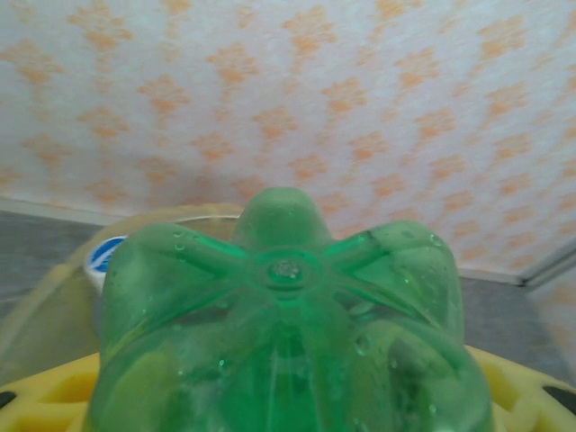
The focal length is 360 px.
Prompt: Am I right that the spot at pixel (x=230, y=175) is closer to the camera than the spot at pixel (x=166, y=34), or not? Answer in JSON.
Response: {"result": false}

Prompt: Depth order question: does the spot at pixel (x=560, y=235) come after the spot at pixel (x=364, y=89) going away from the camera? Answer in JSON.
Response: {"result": true}

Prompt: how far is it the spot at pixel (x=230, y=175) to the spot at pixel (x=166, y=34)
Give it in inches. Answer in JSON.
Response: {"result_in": 8.3}

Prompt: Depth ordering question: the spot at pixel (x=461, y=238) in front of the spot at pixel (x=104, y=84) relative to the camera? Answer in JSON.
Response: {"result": false}

